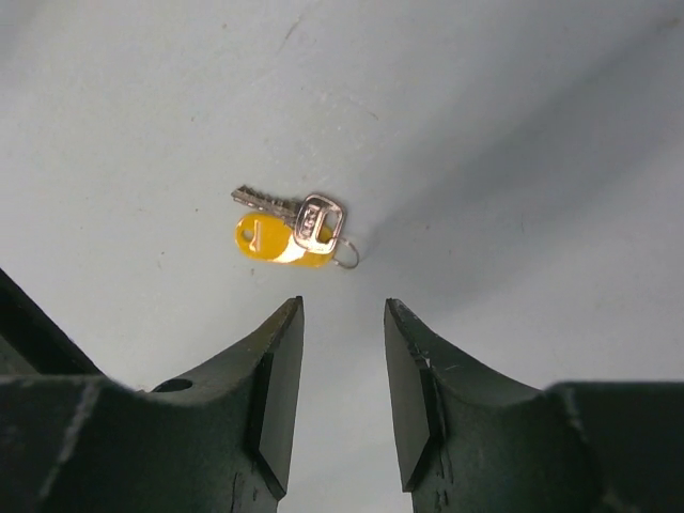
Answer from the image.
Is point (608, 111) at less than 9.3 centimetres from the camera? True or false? false
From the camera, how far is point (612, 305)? 18.2 centimetres
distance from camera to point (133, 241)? 22.3 centimetres
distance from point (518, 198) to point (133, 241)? 19.4 centimetres
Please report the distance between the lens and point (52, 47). 19.3 centimetres
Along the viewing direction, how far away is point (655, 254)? 17.1 centimetres
